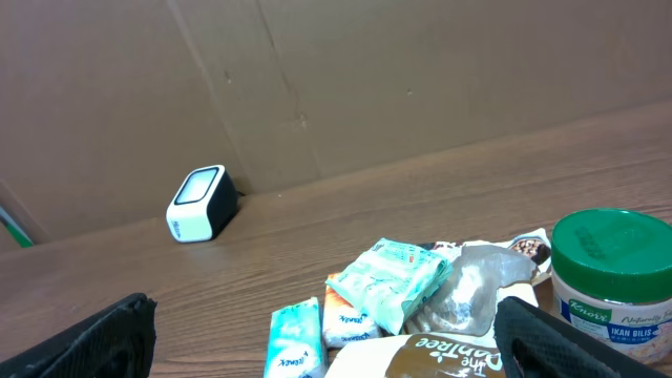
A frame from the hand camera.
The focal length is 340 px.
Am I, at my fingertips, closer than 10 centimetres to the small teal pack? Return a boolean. False
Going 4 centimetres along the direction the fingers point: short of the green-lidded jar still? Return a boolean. True
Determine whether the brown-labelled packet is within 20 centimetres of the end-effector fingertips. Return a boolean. True
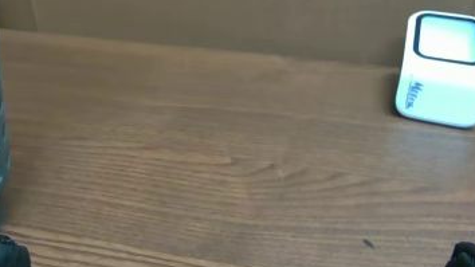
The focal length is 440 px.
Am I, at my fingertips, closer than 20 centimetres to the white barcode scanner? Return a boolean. False
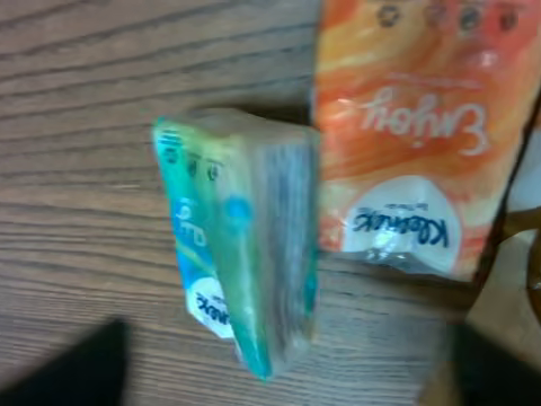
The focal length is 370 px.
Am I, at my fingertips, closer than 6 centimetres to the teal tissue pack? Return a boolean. True
